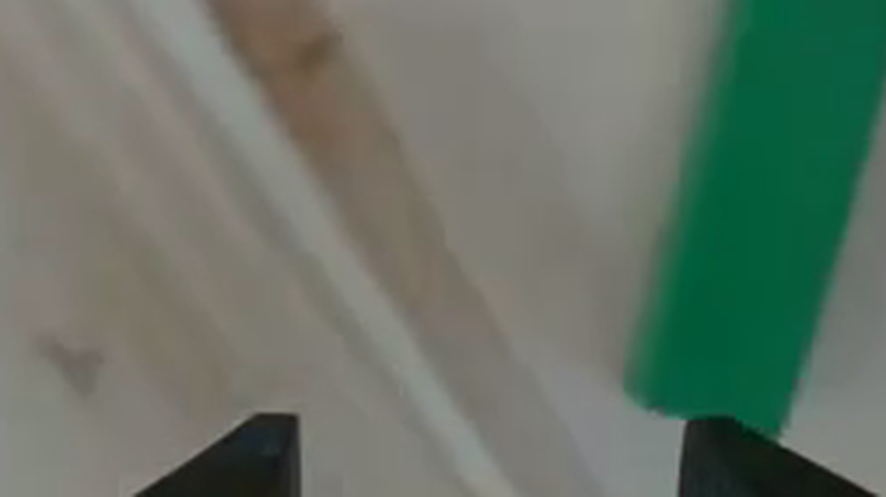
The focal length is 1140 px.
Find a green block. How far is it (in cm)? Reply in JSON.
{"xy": [775, 180], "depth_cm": 17.3}
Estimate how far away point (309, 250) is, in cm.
18.6
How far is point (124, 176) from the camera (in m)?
0.184
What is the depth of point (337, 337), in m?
0.189
